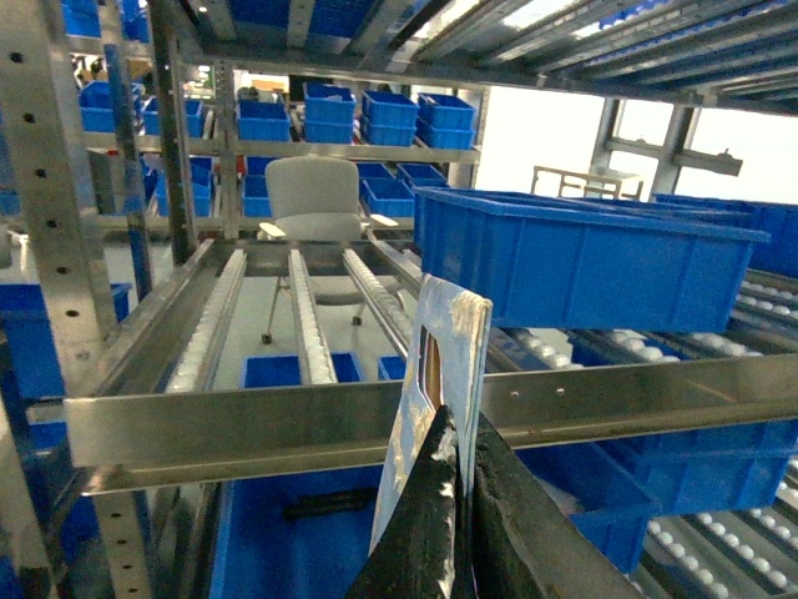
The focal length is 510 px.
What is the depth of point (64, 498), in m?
0.69
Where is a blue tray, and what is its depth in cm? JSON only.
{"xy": [591, 250], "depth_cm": 73.0}
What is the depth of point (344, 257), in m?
1.37
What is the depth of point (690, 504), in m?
1.12
